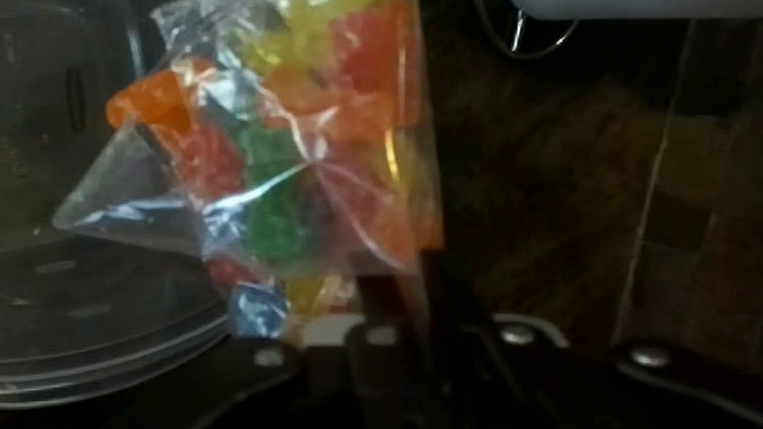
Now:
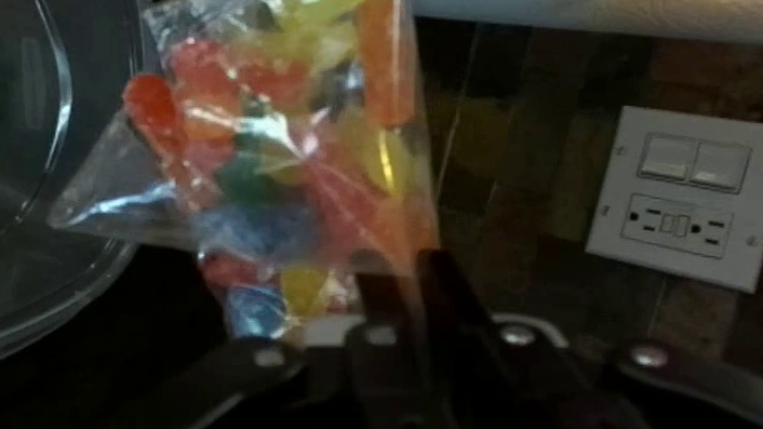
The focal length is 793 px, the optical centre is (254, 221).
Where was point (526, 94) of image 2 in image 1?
[751, 109]
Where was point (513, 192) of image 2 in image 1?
[738, 224]
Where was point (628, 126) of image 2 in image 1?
out of view
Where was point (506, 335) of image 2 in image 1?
on the gripper
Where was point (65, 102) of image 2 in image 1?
hidden
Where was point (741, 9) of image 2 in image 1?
out of view
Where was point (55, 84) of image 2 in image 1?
hidden
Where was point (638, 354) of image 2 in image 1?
on the gripper
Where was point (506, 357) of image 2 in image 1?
on the gripper
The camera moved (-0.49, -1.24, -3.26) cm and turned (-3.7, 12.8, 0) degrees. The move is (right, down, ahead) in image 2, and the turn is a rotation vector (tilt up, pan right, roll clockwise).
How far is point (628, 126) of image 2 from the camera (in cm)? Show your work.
Match in image 1: out of view, so can't triangulate
Depth ≈ 59.5 cm
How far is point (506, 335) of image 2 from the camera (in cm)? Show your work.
Match in image 1: it moves with the camera, so can't triangulate
Depth ≈ 12.8 cm
